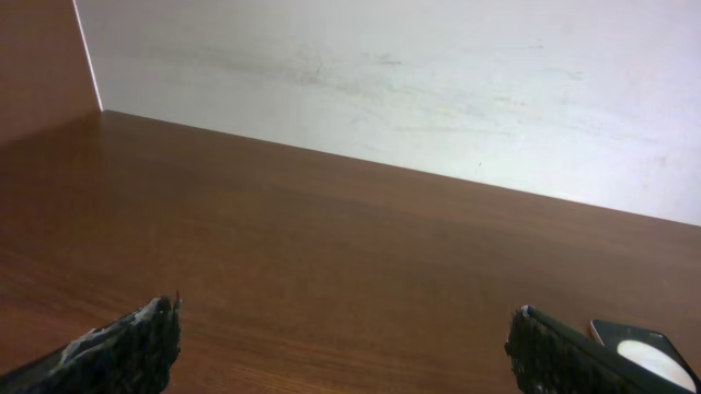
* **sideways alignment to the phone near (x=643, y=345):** 10.9 inches to the right
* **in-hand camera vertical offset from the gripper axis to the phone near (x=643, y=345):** 7.8 inches down
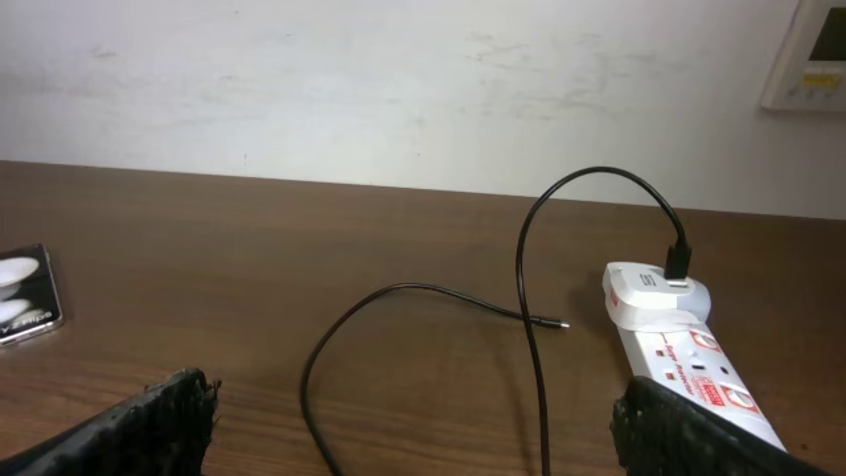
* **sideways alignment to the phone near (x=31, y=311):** 13.3 inches to the left
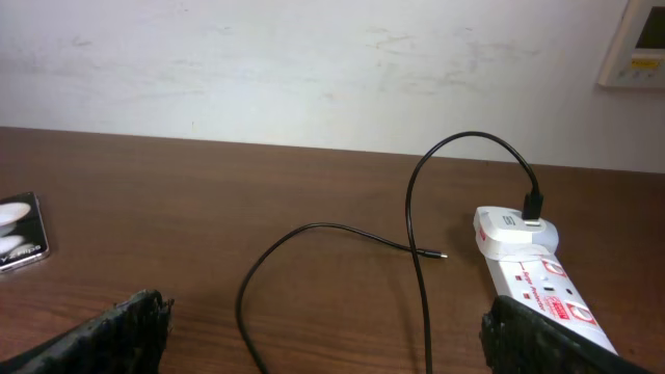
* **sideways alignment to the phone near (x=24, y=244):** 13.3 inches to the left
